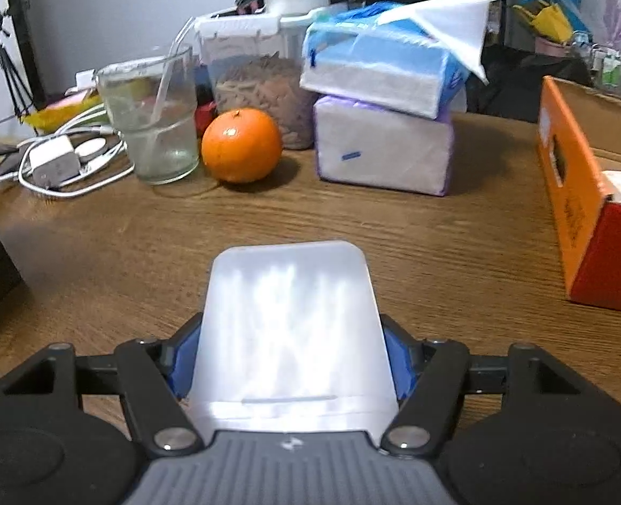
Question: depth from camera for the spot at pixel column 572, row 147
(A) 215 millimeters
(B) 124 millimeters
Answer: (A) 215 millimeters

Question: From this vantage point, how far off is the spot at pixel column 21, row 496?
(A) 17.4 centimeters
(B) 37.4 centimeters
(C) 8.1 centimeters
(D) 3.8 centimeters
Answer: (D) 3.8 centimeters

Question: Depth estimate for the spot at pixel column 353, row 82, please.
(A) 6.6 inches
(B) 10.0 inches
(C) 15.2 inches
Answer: (B) 10.0 inches

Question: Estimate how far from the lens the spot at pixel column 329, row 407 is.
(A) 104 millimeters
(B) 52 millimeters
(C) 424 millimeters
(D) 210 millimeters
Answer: (A) 104 millimeters

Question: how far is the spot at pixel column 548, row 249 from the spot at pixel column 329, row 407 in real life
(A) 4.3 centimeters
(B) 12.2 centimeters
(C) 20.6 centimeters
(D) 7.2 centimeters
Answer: (C) 20.6 centimeters

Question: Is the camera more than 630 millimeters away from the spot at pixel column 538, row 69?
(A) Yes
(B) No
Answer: (A) Yes

